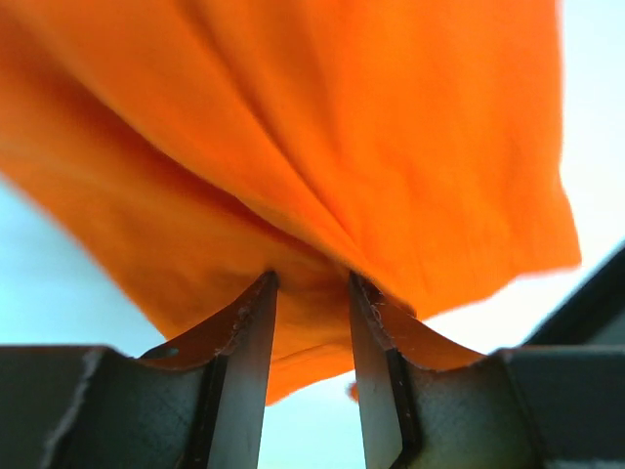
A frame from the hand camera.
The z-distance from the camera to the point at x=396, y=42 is 4.4 inches.
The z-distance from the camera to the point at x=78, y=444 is 1.3 inches.
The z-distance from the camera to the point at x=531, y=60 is 4.6 inches.
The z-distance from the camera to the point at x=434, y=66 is 4.6 inches.
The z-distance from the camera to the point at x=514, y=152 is 5.2 inches.
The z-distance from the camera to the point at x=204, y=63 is 4.3 inches.
